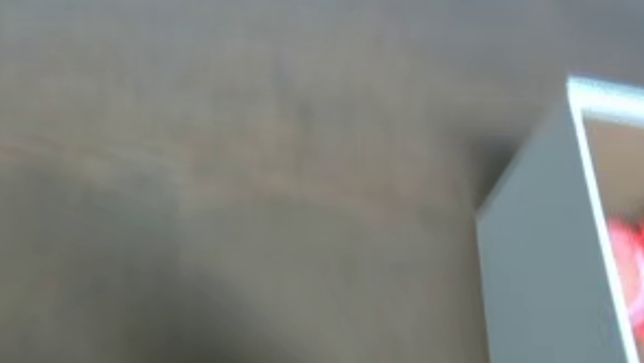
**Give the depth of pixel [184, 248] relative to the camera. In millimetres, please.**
364 millimetres

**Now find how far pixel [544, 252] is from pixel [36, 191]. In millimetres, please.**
253 millimetres

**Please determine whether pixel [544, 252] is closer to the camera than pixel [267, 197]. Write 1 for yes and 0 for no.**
1

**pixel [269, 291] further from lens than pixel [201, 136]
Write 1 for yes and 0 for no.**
0

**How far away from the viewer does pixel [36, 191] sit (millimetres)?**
365 millimetres

